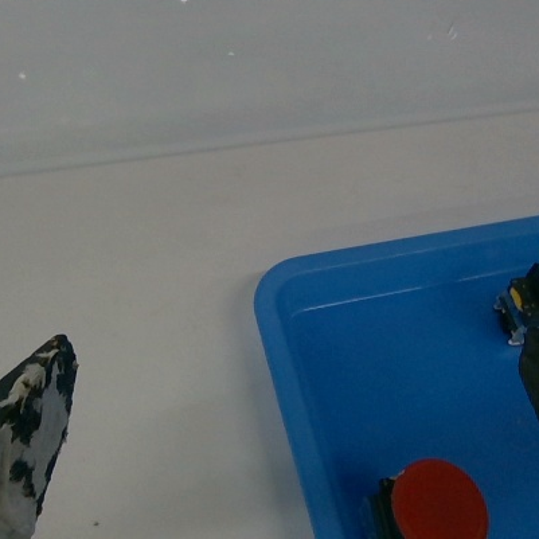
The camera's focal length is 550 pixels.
What's the distance from the claw tips to the red button (cm)? Answer: 15.8
